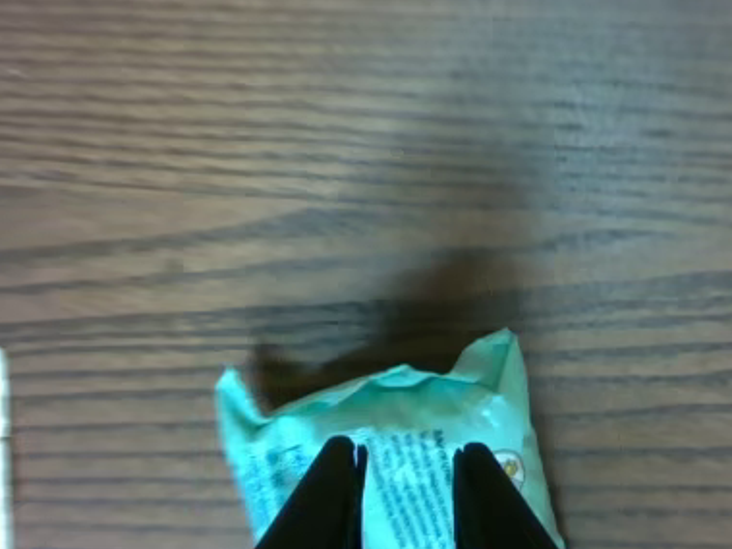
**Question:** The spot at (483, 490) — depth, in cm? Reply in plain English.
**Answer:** The distance from the camera to the spot at (483, 490) is 7.4 cm.

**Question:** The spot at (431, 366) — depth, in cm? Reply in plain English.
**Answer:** The distance from the camera to the spot at (431, 366) is 16.7 cm.

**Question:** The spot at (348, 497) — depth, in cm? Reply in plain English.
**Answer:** The distance from the camera to the spot at (348, 497) is 7.4 cm.

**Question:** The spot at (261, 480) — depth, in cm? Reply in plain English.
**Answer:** The distance from the camera to the spot at (261, 480) is 14.3 cm.

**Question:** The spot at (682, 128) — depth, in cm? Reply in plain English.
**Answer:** The distance from the camera to the spot at (682, 128) is 14.9 cm.

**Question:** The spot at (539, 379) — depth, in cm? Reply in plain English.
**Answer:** The distance from the camera to the spot at (539, 379) is 16.2 cm.

